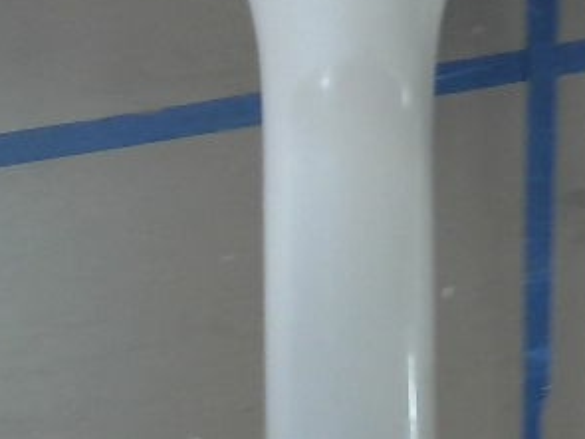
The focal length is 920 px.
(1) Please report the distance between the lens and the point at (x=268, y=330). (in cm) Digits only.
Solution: 13.1
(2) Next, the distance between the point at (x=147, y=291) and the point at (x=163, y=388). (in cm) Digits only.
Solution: 3.7
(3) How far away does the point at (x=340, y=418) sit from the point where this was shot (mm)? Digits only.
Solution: 125
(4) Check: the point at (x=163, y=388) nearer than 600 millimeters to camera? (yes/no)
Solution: Yes
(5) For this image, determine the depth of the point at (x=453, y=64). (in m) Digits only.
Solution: 0.276
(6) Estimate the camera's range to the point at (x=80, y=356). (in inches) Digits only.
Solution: 11.7
